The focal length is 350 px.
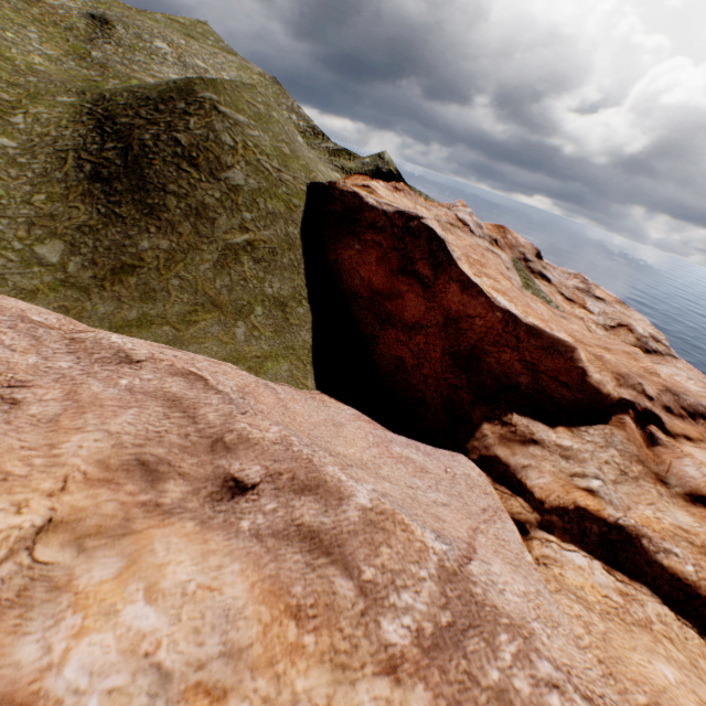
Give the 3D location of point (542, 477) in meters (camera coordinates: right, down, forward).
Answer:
(10.01, 6.56, 18.67)

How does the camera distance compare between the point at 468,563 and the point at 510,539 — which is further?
the point at 510,539

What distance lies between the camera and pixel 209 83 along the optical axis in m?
25.0

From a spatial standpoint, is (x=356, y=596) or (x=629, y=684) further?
(x=629, y=684)

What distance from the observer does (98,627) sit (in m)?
8.45

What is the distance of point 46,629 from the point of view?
829cm

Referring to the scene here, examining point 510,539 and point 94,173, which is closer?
point 510,539

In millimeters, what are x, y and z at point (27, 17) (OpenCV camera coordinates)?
(-33273, -34286, 36031)

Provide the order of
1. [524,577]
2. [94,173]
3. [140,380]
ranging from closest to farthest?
[524,577] → [140,380] → [94,173]

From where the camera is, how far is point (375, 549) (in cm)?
1063

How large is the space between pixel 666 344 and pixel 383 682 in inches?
1632

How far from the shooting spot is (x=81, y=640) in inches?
324

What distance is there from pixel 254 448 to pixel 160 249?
42.1ft

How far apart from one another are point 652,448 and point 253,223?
2868cm

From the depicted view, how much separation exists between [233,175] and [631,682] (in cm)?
2943

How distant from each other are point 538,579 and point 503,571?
3.05 metres

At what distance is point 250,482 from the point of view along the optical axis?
1179 cm

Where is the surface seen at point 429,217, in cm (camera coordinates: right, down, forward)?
(486, -857, 2239)

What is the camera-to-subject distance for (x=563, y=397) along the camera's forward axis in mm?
22578

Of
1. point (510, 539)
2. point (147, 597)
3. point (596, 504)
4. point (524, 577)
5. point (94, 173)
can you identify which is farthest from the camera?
point (94, 173)

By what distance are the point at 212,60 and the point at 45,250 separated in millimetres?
48713

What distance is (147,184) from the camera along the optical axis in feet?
66.3

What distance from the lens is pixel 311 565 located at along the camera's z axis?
10078 millimetres
